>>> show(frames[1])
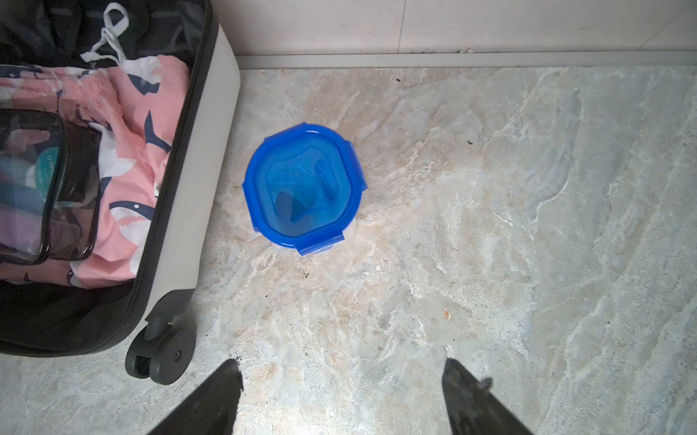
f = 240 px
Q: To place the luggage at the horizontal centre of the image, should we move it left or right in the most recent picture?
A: right
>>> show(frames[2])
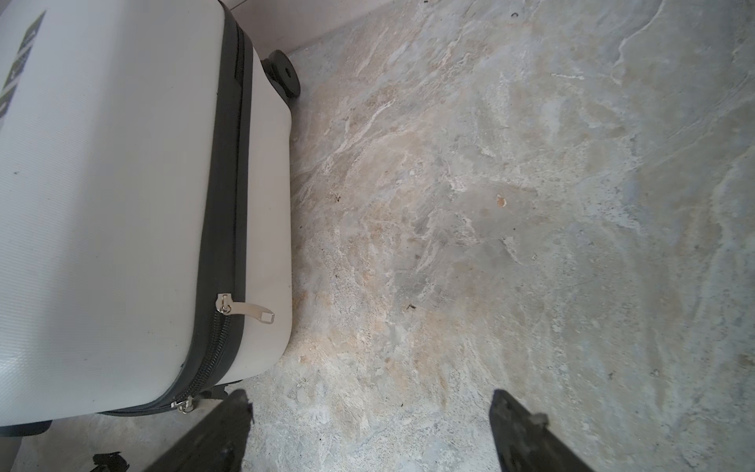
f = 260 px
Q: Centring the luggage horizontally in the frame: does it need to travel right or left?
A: right
